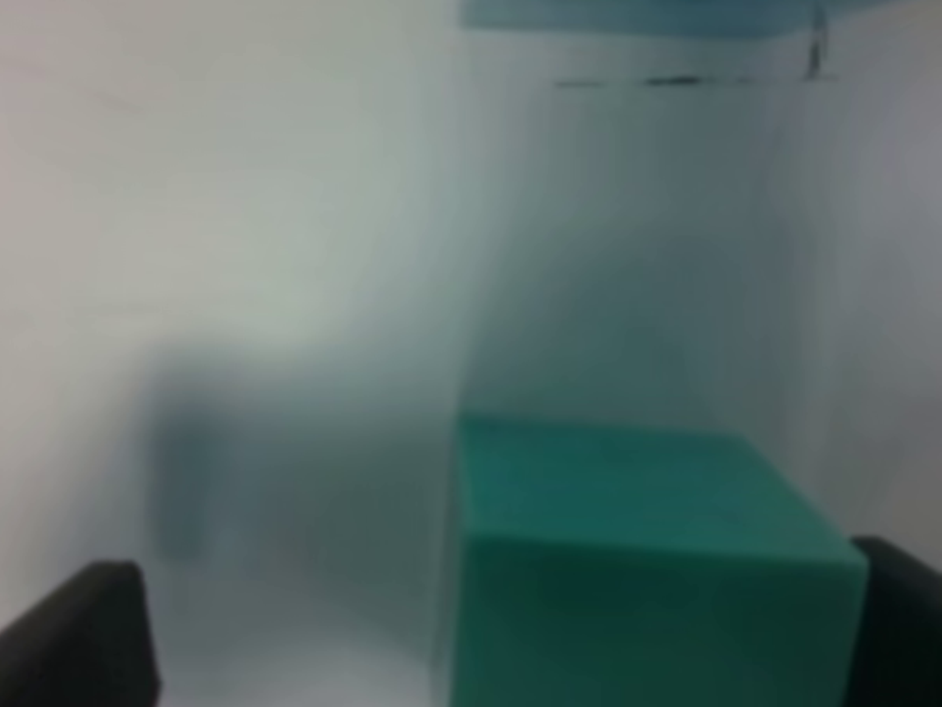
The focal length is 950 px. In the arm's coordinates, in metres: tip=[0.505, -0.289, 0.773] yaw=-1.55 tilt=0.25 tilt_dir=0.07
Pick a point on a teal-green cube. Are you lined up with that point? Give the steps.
Teal-green cube: pixel (646, 592)
Spot straight below the gripper: (466, 594)
Error right in the image ≈ 0.017 m
Error up in the image ≈ 0.011 m
Image right, in the arm's axes = (cos(yaw), sin(yaw)) = (cos(-1.55), sin(-1.55)) = (0.021, -1.000)
Image up, in the arm's axes = (-sin(yaw), cos(yaw)) = (1.000, 0.021)
Move = error right × image right + error up × image up = 0.017 × (0.021, -1.000) + 0.011 × (1.000, 0.021) = (0.011, -0.017) m
Goal = tip + move = (0.505, -0.289) + (0.011, -0.017) = (0.516, -0.306) m
Length of the move = √(0.011² + (-0.017)²) = 0.02025 m
Lined up (within 0.02 m)? 0.02025 ≥ 0.02, so no
